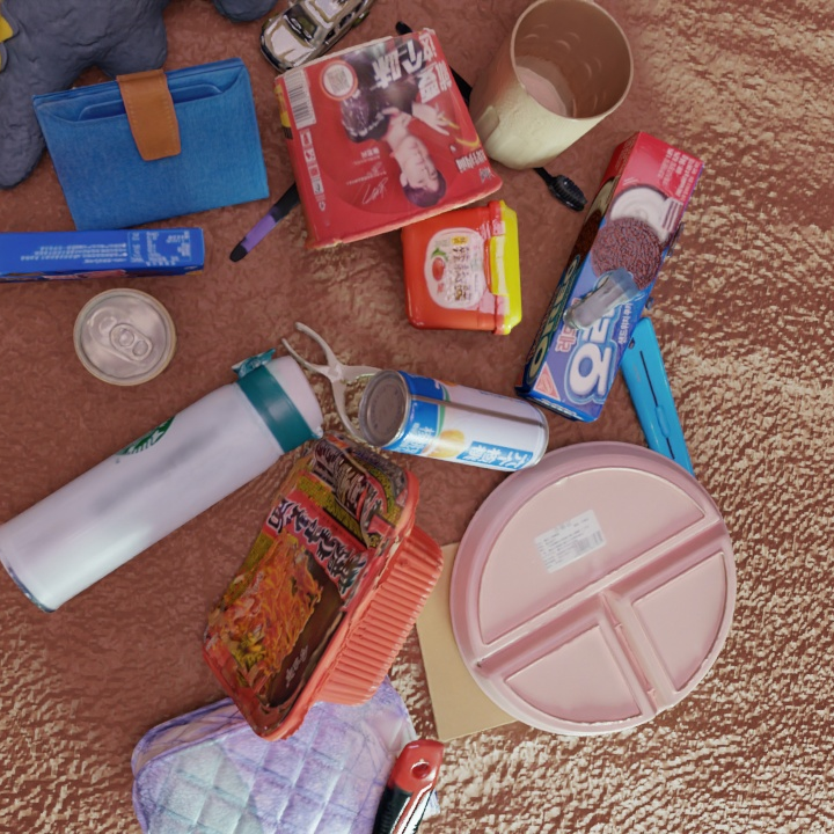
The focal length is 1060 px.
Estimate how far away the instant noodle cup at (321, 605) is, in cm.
70.1
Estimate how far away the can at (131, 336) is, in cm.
67.4
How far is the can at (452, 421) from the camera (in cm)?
73.6
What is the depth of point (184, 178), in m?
0.666
